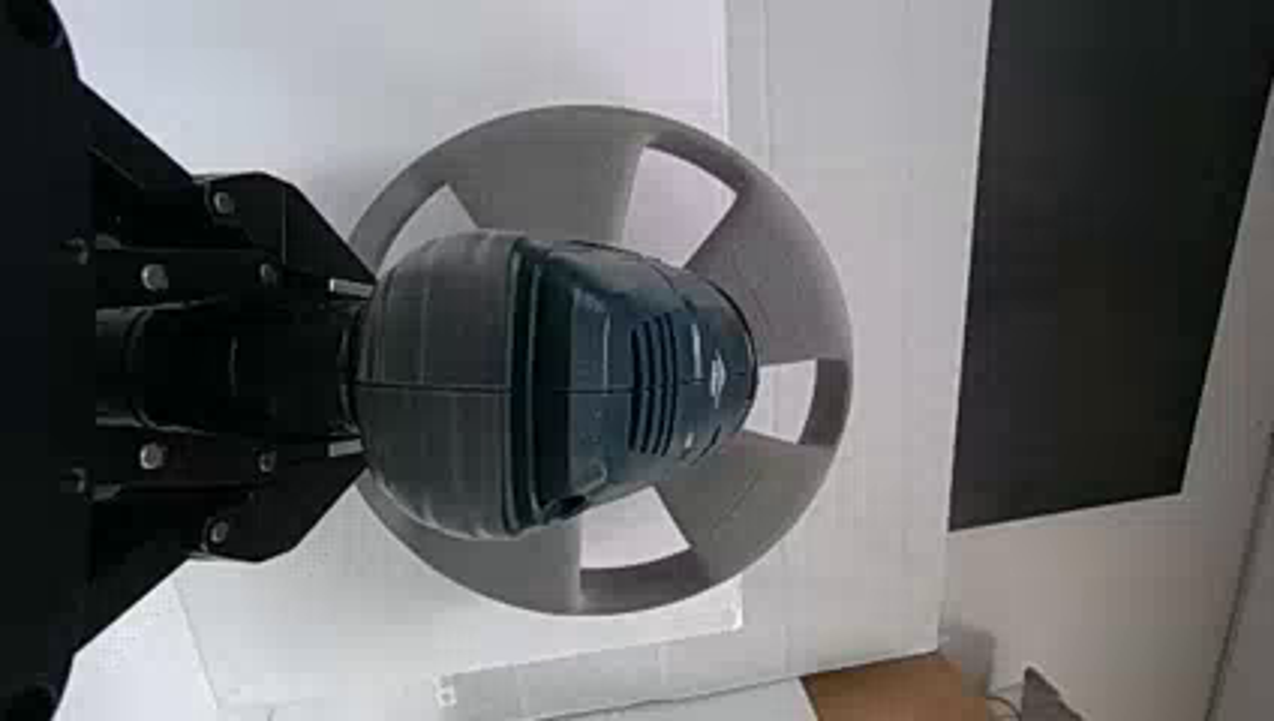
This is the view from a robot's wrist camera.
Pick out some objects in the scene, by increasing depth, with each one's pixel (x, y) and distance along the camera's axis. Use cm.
gray plastic spoked wheel: [569, 172]; 30.8 cm
white board: [329, 97]; 37.2 cm
white board: [866, 109]; 99.7 cm
black rectangular panel: [1119, 139]; 113.3 cm

